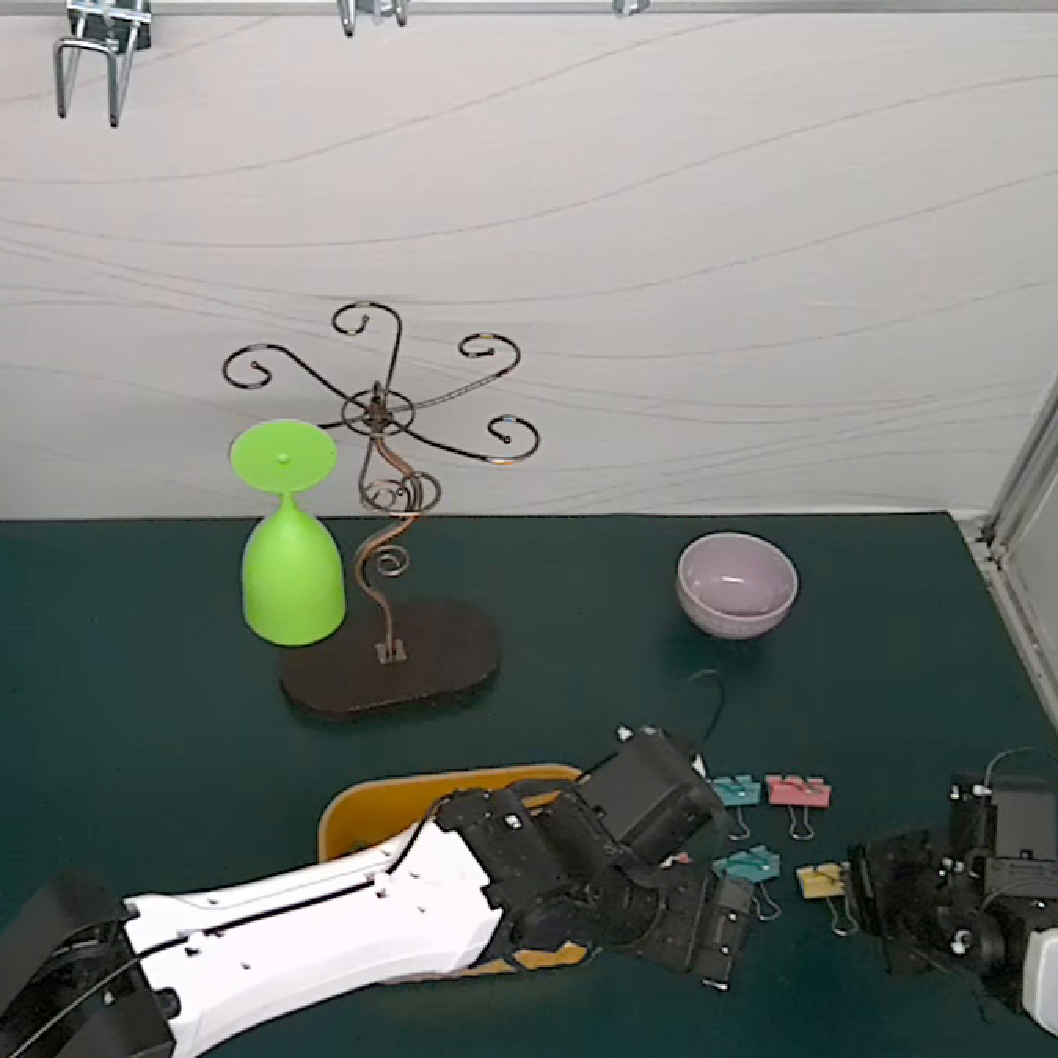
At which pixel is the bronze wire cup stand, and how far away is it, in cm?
(393, 652), 110.9 cm
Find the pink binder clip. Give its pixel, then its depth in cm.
(799, 796), 100.7 cm
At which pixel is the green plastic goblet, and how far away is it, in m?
(294, 586), 0.885 m
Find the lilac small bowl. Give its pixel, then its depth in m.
(733, 586), 1.166 m
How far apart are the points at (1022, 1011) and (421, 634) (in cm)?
61.6
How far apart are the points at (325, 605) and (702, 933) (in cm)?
37.9
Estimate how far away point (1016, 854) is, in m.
0.72
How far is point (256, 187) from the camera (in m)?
0.97
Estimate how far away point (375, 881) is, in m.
0.54
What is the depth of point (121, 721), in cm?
112.3
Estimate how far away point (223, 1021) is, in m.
0.47
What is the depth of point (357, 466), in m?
0.83
